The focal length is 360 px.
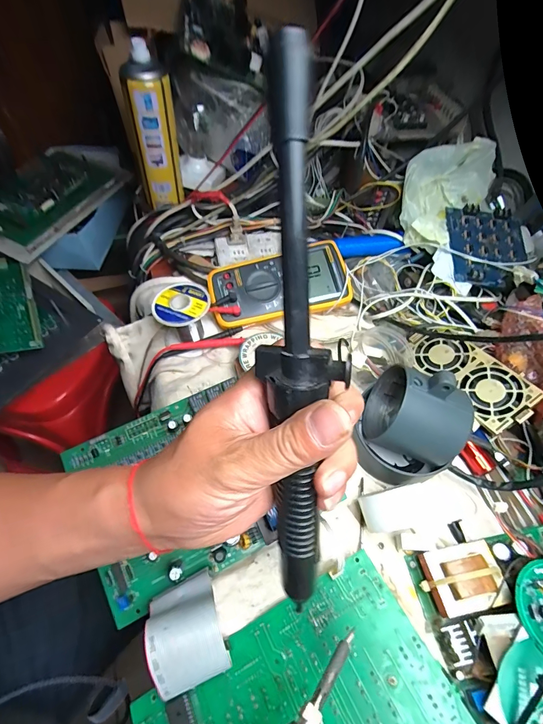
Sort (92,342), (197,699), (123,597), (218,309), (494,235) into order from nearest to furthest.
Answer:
1. (197,699)
2. (123,597)
3. (218,309)
4. (494,235)
5. (92,342)

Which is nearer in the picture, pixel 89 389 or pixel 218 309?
pixel 218 309

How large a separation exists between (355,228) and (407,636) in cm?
49.8

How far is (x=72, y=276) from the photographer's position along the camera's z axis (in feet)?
2.54

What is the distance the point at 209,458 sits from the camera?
0.561 feet

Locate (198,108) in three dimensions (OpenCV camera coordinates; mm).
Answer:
(-115, -401, 562)

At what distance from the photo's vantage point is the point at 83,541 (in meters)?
0.20

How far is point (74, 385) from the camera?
25.16 inches

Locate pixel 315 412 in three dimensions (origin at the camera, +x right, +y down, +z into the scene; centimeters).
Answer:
(1.9, 2.2, 15.7)

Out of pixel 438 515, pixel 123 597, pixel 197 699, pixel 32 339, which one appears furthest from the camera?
pixel 32 339

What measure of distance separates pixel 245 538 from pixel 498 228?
508mm

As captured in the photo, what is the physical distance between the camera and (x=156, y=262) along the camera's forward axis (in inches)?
21.17

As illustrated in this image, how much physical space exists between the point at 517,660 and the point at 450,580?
0.197 feet

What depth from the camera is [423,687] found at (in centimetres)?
25.4

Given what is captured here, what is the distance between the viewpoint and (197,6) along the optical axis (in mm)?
537

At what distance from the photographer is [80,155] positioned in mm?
752

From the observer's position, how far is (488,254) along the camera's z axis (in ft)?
1.54

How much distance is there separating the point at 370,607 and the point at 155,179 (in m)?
0.62

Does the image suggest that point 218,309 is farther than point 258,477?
Yes

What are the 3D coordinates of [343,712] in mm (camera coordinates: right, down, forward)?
(51, 251, 254)

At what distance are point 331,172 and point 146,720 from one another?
760 mm

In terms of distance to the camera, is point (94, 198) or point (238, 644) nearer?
point (238, 644)

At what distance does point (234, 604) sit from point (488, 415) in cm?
30.3
